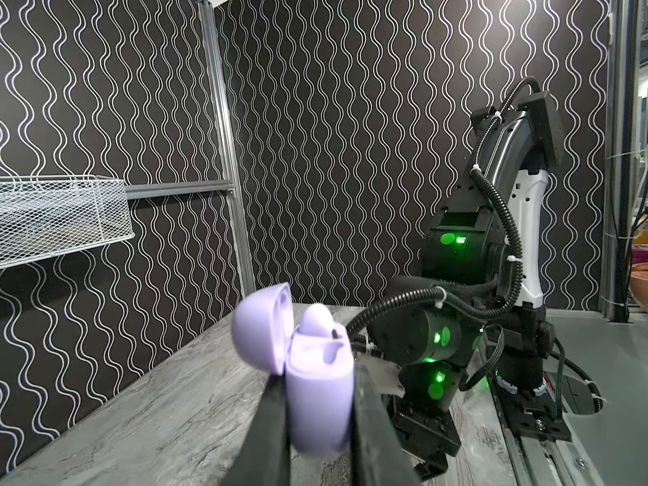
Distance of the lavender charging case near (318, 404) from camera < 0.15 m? yes
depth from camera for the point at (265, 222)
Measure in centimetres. 96.9 cm
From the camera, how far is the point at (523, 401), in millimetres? 434 mm
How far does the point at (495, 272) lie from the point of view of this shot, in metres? 0.271 m
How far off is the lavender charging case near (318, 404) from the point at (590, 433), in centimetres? 52.6 cm
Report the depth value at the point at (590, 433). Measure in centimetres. 39.0 cm
